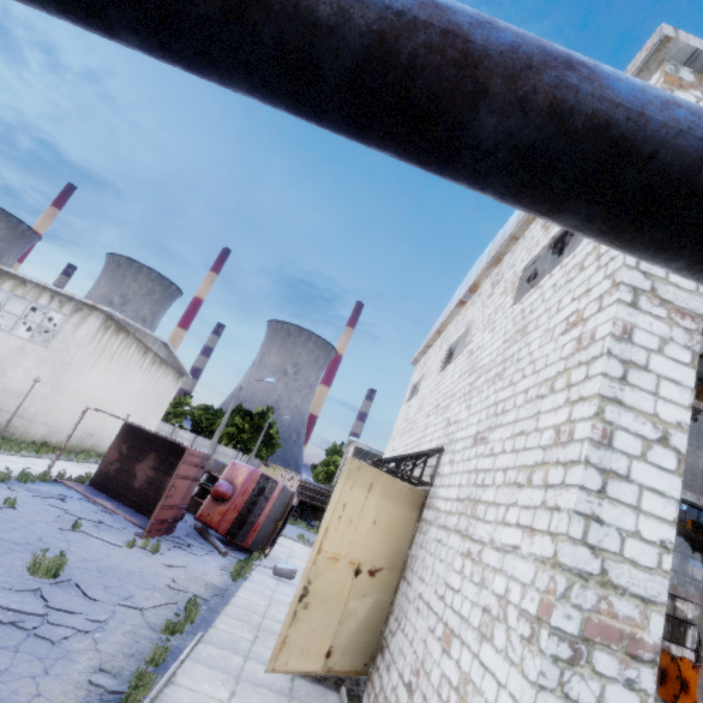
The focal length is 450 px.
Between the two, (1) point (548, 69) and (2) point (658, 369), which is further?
(2) point (658, 369)

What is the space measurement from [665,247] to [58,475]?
2312 centimetres

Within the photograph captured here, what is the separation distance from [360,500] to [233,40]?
8771 millimetres

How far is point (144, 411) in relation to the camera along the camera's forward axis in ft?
122

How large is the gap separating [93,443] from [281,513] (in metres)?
17.9

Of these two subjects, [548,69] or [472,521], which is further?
[472,521]

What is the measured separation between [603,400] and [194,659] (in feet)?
27.7

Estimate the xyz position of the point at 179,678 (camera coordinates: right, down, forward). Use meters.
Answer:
(-2.75, 5.33, 7.82)

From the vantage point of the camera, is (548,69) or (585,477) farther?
(585,477)

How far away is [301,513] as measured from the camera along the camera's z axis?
135ft

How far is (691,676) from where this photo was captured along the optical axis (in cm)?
1710

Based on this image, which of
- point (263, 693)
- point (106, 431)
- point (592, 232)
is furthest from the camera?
point (106, 431)

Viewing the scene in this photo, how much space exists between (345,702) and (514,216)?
11.5m

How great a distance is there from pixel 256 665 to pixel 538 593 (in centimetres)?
715

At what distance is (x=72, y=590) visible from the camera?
9.71m

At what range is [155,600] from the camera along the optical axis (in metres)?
10.6

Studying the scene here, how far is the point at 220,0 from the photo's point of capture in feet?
5.11

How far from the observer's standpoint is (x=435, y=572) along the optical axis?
312 inches

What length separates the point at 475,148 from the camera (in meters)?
1.60

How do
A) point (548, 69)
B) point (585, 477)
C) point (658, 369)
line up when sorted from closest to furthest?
point (548, 69), point (585, 477), point (658, 369)

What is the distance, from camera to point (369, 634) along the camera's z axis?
9589mm

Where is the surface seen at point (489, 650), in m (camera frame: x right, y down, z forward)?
(1.57, 3.36, 5.06)

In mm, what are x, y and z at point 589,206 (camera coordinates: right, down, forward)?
(898, -544, 1611)
